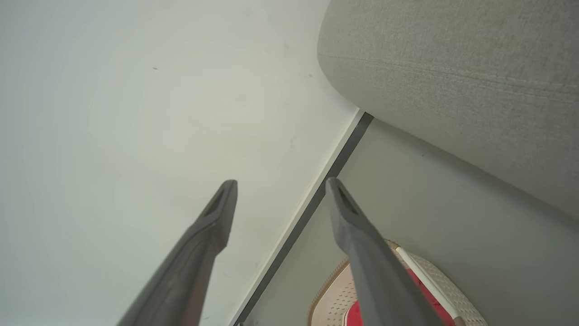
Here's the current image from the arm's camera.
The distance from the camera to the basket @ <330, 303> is 474 millimeters.
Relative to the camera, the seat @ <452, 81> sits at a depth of 188 millimeters.
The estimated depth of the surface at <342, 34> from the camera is 340 millimeters.
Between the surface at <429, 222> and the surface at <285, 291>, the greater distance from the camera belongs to the surface at <285, 291>.
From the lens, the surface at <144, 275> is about 710 millimeters away.
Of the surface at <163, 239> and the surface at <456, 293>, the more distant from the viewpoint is the surface at <163, 239>.
